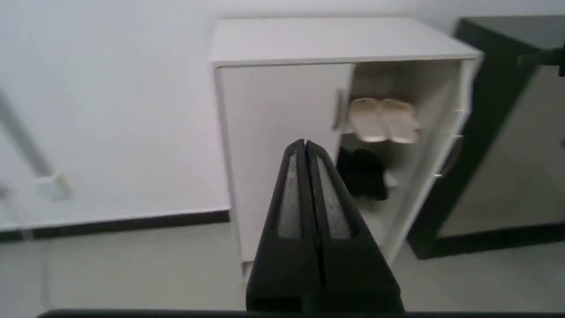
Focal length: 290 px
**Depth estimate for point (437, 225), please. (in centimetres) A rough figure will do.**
90 cm

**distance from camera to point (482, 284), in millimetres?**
996 mm

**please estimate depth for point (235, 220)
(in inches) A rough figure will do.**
28 in

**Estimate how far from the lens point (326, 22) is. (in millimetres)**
659 mm

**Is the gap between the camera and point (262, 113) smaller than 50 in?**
yes

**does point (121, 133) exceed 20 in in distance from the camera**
yes

